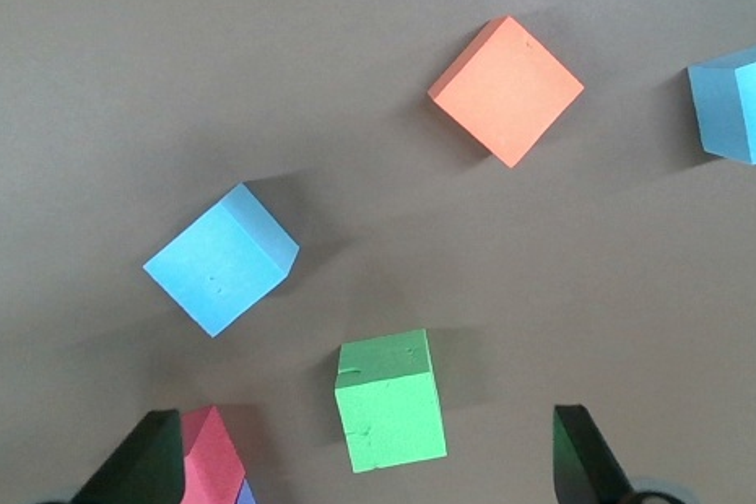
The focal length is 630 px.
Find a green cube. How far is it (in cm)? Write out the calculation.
Location: (389, 400)
Endpoints: (376, 338), (399, 463)
Size in pixels = sqrt((399 - 376)**2 + (463 - 338)**2) = 127 px
Physical size ~ 8.0 cm
Depth = focal length * physical size / size in pixels = 630 * 8.0 / 127 = 39.7 cm
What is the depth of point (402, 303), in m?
0.436
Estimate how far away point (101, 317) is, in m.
0.429
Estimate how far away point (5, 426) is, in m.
0.444
